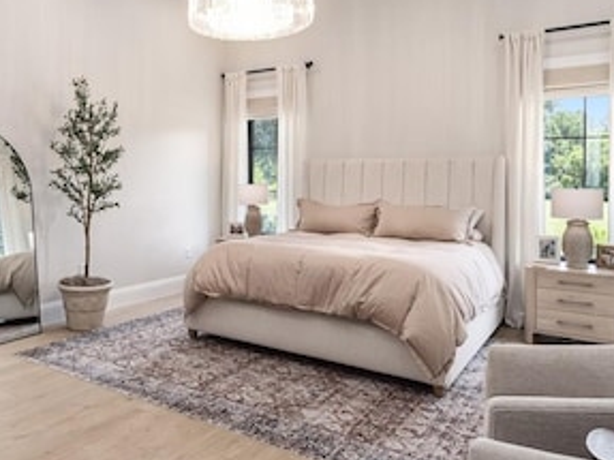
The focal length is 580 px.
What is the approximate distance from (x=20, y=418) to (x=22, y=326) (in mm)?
1538

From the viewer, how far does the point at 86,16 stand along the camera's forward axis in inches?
181

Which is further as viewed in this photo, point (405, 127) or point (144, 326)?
point (405, 127)

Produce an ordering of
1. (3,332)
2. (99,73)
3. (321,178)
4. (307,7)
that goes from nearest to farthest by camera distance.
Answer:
(307,7) → (3,332) → (99,73) → (321,178)

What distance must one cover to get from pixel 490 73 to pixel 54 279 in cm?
403

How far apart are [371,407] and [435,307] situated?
636mm

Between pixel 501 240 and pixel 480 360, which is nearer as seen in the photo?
pixel 480 360

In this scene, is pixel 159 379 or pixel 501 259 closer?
pixel 159 379

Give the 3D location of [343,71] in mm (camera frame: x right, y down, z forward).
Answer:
(319, -1571, 5729)

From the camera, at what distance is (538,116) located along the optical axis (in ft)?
16.1

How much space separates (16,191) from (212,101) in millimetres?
2661

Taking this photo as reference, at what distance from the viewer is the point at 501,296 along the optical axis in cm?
496

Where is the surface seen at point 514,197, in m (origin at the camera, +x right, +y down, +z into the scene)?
(1.61, -0.28, 5.03)

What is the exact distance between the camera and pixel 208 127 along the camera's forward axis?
6.15 meters

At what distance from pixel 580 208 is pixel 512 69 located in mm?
1290

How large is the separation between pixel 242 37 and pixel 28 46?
1957 millimetres

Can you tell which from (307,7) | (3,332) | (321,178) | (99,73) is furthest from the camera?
(321,178)

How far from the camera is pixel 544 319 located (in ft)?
14.9

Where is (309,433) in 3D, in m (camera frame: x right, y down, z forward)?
(-0.02, 0.96, 2.87)

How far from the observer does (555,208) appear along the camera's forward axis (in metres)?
4.47

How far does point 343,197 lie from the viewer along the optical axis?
5.66 m

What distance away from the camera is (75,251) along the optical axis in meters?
4.70

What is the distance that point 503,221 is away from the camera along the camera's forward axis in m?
5.04
